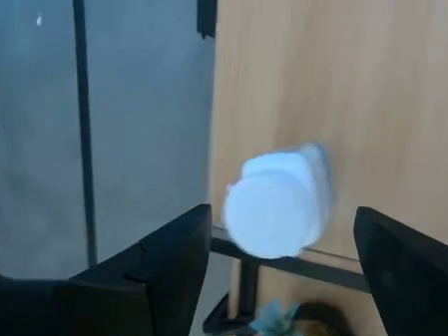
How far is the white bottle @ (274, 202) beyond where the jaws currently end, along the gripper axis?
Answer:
3.0 centimetres
